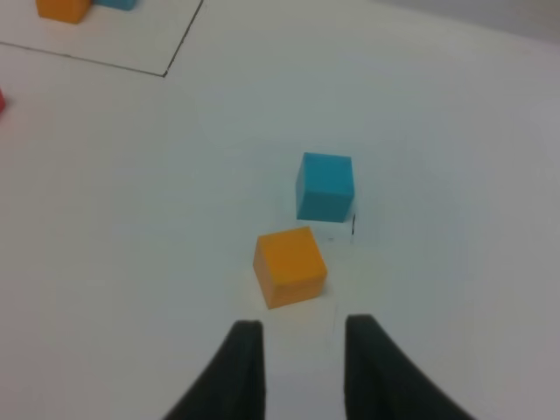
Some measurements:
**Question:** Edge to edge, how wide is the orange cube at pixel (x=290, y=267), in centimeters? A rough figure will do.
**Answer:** ~5 centimeters

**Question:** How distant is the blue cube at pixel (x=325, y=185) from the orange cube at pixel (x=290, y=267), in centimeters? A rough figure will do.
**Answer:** ~8 centimeters

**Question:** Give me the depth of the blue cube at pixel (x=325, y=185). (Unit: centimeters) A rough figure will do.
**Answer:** ~42 centimeters

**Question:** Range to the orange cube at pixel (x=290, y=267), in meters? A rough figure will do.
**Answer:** ~0.37 meters

